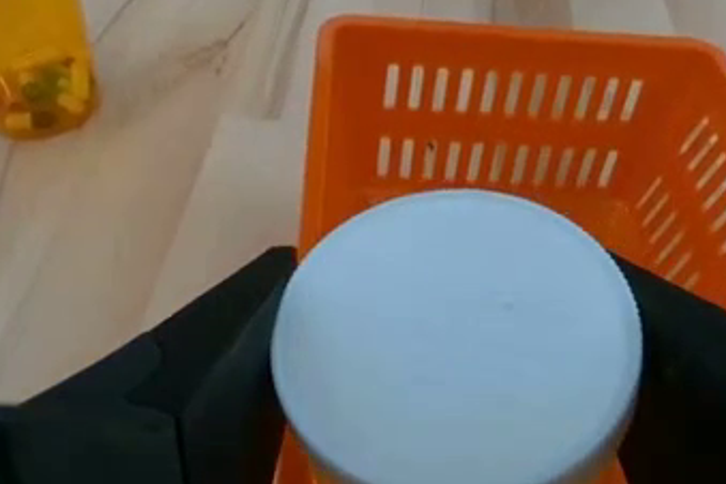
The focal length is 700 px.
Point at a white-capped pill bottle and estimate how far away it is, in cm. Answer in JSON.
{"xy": [457, 356], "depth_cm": 8.0}
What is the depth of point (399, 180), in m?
0.216
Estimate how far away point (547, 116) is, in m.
0.203
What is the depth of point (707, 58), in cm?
18.8
